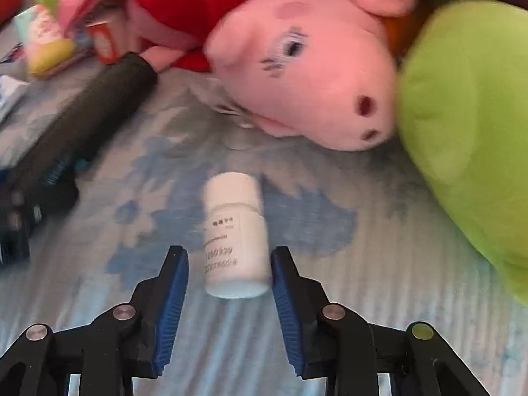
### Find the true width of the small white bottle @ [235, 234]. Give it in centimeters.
2.5cm

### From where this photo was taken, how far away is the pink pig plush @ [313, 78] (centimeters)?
11.1cm

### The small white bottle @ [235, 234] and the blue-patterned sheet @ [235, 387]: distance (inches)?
2.6in

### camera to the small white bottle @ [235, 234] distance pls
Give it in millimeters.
115mm

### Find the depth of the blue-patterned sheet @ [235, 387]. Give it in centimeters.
10.2cm

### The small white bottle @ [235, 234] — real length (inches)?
2.1in

